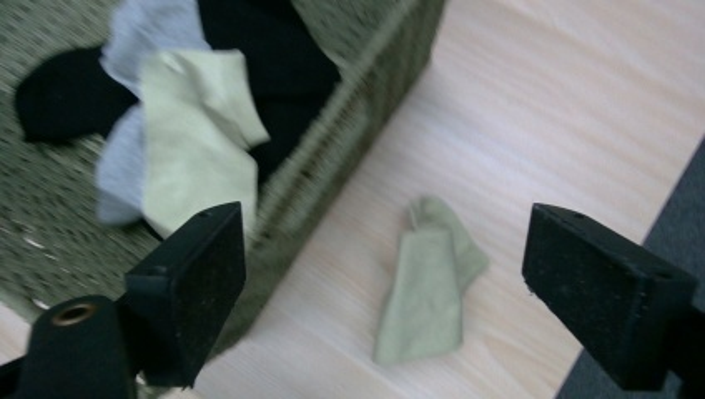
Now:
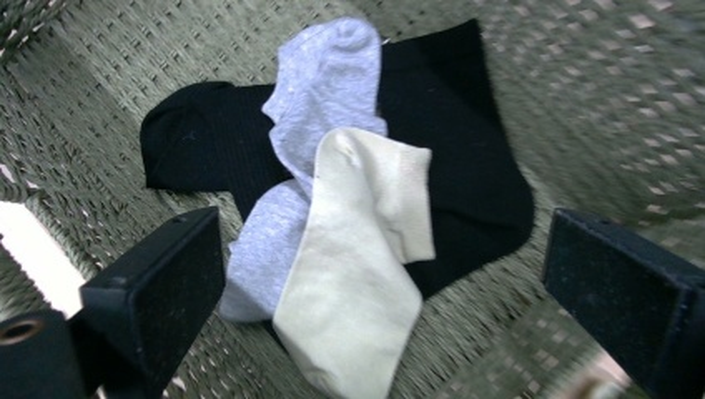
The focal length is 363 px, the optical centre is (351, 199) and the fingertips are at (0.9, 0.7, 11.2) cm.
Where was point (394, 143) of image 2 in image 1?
[214, 55]
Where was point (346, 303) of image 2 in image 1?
[198, 183]
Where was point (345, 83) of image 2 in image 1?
[169, 21]
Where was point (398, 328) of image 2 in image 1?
[244, 193]
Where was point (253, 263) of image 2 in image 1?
[117, 171]
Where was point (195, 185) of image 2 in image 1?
[66, 132]
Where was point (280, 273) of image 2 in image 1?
[139, 173]
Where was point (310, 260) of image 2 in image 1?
[158, 154]
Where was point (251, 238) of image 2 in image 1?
[110, 151]
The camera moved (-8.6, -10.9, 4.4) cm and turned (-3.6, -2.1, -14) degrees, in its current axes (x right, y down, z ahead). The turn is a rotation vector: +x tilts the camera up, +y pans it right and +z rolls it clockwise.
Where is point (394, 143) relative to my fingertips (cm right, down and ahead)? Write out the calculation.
In image 1: (214, 55)
Lens distortion: small
Corrected for the turn = (214, 55) rotated by (3.6, 2.1, 14) degrees = (267, 2)
Shift in y = 2 - 143 = -141 px
Pixels from centre = 2 - 199 = -197 px
Depth = (focal length * move down - pixels from centre * move ahead) / shift = (363 * (-10.9) - (-197) * 4.4) / (-141) = (-3956.7 - (-866.8)) / (-141) = -3089.9 / (-141) = 21.9 cm
Right of the camera = (x - centre x) * depth / focal length = (394 - 351) * 21.9 / 363 = 2.6 cm
Down from the camera = (y - centre y) * depth / focal length = (143 - 199) * 21.9 / 363 = -3.4 cm
From the fingertips = (right, down, depth) - fingertips = (2.6, -3.4, 21.9) - (0.9, 0.7, 11.2) = (1.7, -4.1, 10.7) cm
Is that point where the fingertips would close? no
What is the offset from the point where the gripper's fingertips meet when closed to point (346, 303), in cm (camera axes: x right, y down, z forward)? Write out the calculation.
In image 1: (198, 183)
Lens distortion: small
Corrected for the turn = (198, 183) rotated by (3.6, 2.1, 14) degrees = (223, 126)
Shift in y = 126 - 303 = -177 px
Pixels from centre = 126 - 199 = -73 px
Depth = (focal length * move down - pixels from centre * move ahead) / shift = (363 * (-10.9) - (-73) * 4.4) / (-177) = (-3956.7 - (-321.2)) / (-177) = -3635.5 / (-177) = 20.5 cm
Right of the camera = (x - centre x) * depth / focal length = (346 - 351) * 20.5 / 363 = -0.3 cm
Down from the camera = (y - centre y) * depth / focal length = (303 - 199) * 20.5 / 363 = 5.9 cm
From the fingertips = (right, down, depth) - fingertips = (-0.3, 5.9, 20.5) - (0.9, 0.7, 11.2) = (-1.2, 5.2, 9.3) cm
Is that point where the fingertips would close? no
